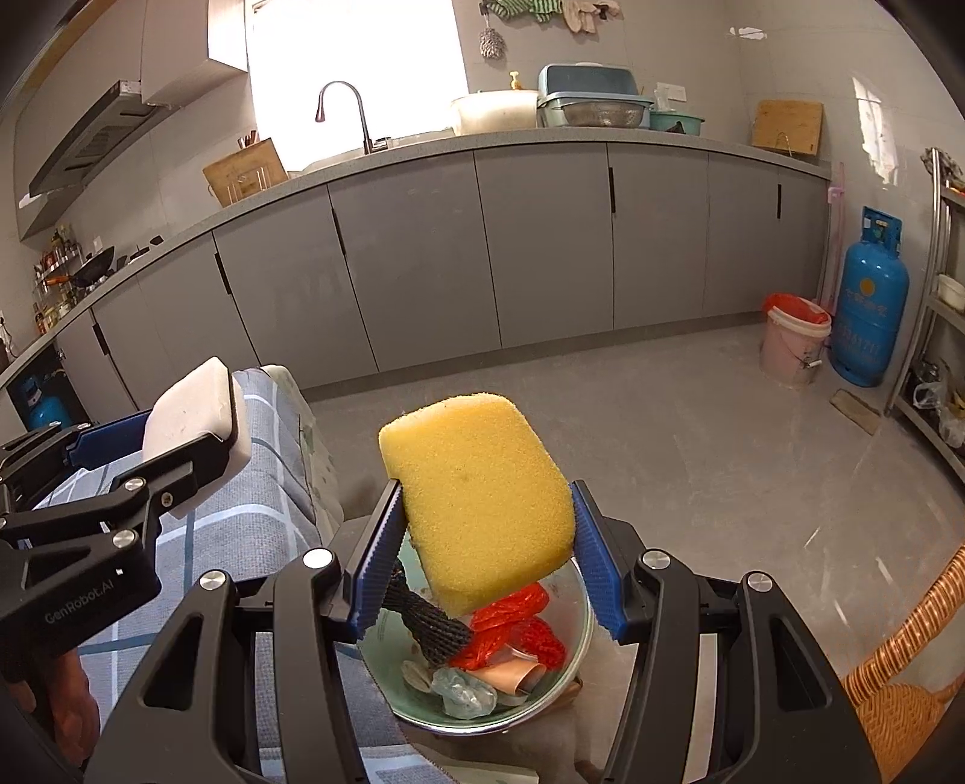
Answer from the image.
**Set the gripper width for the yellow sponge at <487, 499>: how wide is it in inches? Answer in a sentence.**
The yellow sponge at <487, 499> is roughly 2.0 inches across.

